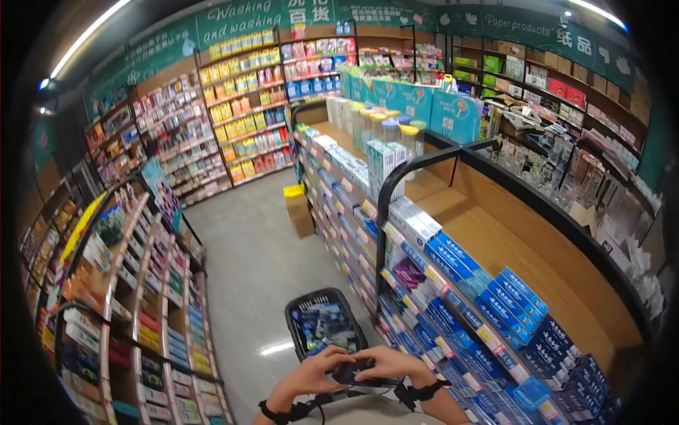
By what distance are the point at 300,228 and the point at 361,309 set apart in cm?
103.8

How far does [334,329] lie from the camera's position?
1.156 meters

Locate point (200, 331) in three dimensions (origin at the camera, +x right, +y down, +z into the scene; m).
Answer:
(-1.232, 0.959, 1.316)

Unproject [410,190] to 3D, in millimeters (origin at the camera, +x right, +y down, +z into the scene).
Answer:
(274, -116, 934)

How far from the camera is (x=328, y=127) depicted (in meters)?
1.576

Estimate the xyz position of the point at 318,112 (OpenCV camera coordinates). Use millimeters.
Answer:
(-221, -786, 1503)

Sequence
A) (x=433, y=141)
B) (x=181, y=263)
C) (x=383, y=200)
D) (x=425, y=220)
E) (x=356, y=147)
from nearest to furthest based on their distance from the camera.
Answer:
(x=425, y=220) → (x=383, y=200) → (x=433, y=141) → (x=356, y=147) → (x=181, y=263)

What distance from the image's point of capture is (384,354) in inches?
15.53

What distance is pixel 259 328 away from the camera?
6.337 ft

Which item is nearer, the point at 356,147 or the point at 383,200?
the point at 383,200

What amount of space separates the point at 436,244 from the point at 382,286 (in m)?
0.572

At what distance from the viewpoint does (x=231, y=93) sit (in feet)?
7.060

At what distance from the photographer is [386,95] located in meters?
1.033

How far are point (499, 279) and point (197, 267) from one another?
2369 mm

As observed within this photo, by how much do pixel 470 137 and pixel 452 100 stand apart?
0.564 feet

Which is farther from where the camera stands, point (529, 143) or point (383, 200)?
point (529, 143)

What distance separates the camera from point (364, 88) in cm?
118.5

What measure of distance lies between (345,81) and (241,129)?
1866 millimetres

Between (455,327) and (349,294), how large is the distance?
1.210 m

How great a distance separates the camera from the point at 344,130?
4.551 ft

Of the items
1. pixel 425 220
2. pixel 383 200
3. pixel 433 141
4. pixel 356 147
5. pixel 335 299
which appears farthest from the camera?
pixel 335 299

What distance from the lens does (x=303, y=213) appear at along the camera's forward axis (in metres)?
2.125

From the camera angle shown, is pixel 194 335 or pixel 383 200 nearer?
pixel 383 200
